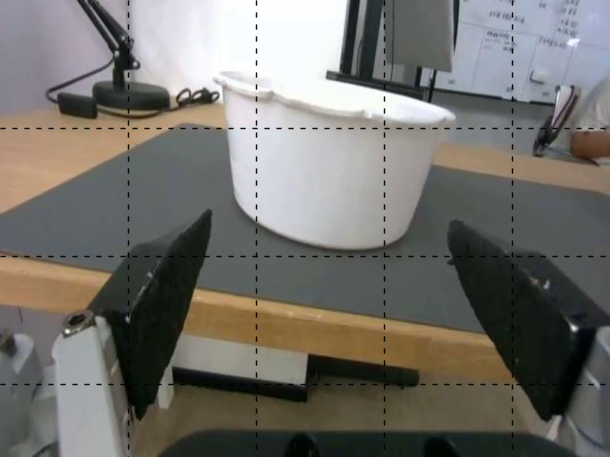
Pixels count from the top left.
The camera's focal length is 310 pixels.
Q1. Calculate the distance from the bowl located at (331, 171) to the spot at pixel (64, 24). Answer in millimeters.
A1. 852

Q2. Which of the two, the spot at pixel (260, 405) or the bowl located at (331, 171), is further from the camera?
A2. spot at pixel (260, 405)

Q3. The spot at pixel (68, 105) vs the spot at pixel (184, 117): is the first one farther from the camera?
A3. No

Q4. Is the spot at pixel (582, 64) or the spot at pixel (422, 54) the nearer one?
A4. spot at pixel (422, 54)

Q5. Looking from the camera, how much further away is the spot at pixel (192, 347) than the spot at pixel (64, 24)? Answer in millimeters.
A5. 360

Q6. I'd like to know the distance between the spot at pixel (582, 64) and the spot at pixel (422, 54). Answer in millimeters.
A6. 1960

